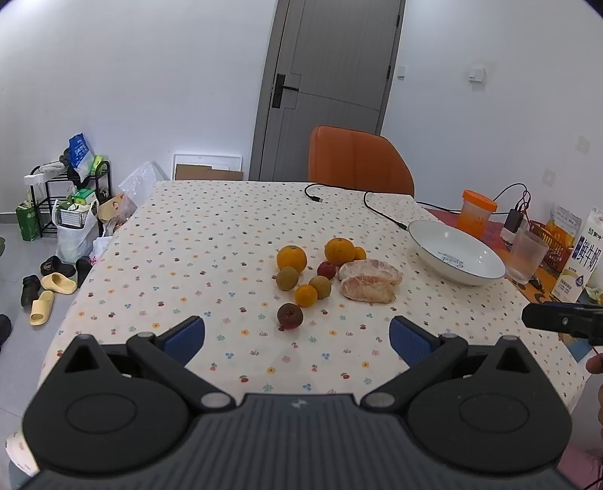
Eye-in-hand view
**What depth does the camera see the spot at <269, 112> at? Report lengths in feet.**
5.5 ft

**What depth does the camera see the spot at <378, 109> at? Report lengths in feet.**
5.9 ft

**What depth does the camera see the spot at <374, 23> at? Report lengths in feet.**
4.7 ft

